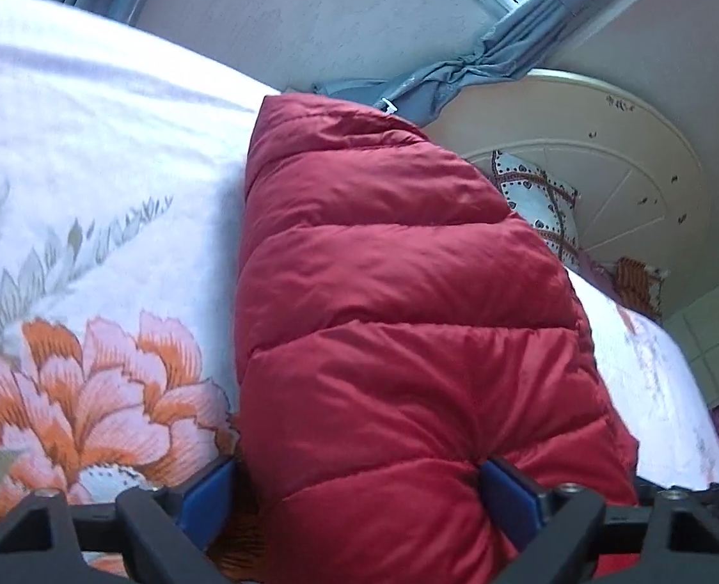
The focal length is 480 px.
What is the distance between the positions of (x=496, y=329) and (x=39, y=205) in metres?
0.182

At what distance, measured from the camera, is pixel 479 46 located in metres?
1.109

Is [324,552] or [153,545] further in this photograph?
[324,552]

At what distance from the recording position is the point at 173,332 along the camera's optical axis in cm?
16.6

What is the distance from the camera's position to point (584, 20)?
41.92 inches

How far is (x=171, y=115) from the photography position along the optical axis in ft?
0.785

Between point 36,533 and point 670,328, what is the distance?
2.887 meters

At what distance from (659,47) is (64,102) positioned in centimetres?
155.3

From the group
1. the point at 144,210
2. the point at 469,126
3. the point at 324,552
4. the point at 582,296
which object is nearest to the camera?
the point at 324,552

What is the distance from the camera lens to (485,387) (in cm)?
15.4

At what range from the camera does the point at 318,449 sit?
123mm

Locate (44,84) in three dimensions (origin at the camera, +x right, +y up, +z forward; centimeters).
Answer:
(-16.0, 11.3, 19.0)

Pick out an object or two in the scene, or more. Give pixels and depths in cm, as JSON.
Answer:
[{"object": "patterned pillow", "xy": [535, 200], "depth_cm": 131.2}, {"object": "cream headboard", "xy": [597, 135], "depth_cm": 130.7}]

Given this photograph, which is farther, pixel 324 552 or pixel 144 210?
pixel 144 210

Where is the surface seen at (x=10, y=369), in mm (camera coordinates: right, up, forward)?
(-107, -20, 117)

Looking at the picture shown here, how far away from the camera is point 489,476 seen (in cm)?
12.2

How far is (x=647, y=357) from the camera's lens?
24.30 inches

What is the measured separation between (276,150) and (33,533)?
17.6 cm
